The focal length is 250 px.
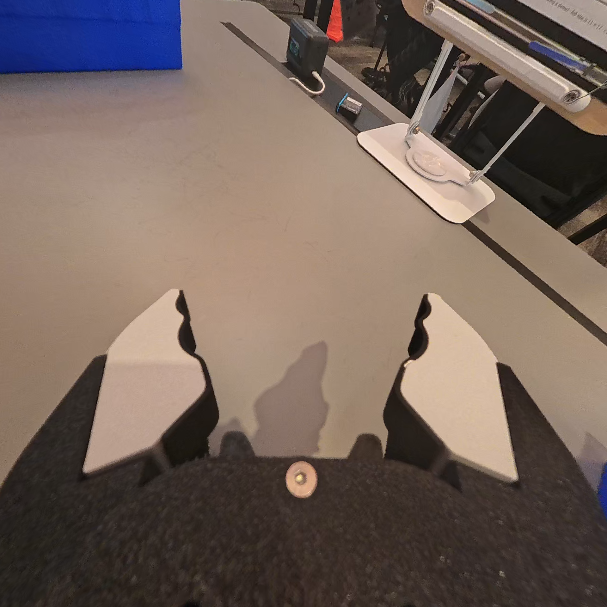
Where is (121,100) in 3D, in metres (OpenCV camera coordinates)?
(-0.234, -0.262, 0.328)

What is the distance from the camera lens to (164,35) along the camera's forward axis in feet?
1.149

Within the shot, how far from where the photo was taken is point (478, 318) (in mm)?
297

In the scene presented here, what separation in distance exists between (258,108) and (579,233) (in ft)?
6.351

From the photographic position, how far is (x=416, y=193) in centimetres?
38.6

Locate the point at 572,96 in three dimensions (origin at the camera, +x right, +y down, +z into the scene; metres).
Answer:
(0.272, -0.209, 0.258)

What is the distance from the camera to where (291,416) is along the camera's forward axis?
7.83 inches

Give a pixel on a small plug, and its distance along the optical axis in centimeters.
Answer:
[350,105], 45.8 centimeters

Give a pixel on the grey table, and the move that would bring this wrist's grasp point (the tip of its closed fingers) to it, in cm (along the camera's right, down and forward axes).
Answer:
(229, 197), offset (-8.5, -11.3, 15.1)

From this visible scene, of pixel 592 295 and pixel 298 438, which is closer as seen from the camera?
pixel 298 438

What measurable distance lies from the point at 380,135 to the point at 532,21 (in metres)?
0.209

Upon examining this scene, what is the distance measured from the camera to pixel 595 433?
26.0 cm

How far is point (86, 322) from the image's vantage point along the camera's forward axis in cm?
19.5

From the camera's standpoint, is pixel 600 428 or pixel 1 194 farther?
pixel 600 428

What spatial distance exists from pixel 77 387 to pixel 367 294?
0.804ft

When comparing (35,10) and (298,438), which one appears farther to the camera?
(35,10)

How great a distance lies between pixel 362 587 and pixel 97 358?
0.088 m

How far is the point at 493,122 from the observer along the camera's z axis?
35.94 inches

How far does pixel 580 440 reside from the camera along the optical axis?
25.1 cm
